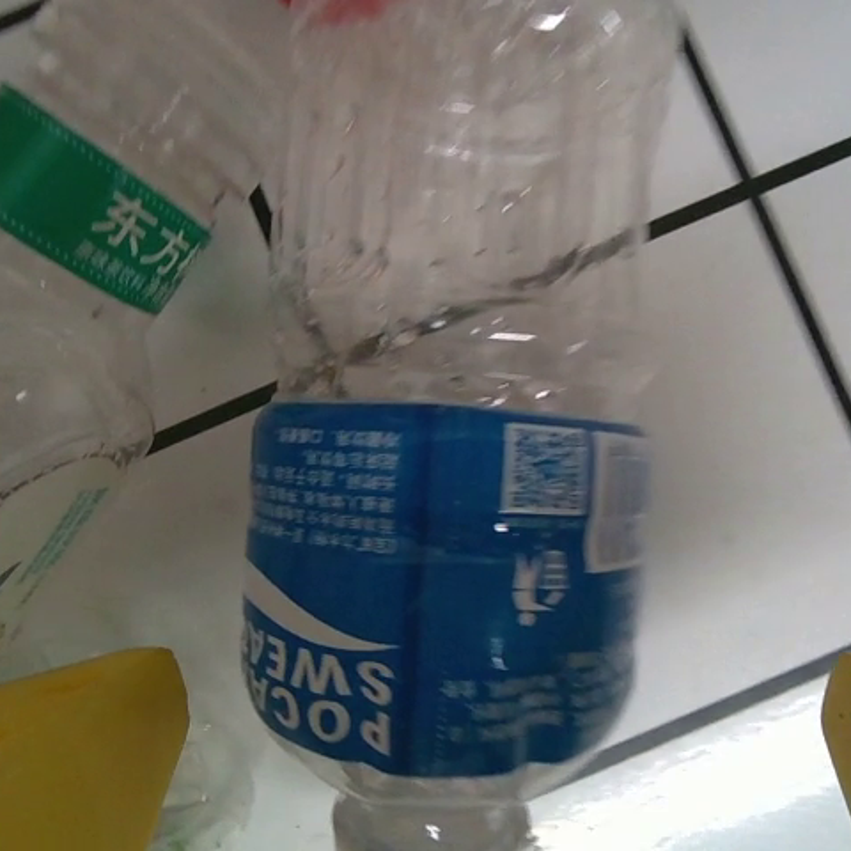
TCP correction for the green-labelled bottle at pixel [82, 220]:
left 6.6 cm and up 5.3 cm
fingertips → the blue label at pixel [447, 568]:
2.0 cm
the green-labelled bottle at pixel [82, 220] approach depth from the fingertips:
4.2 cm
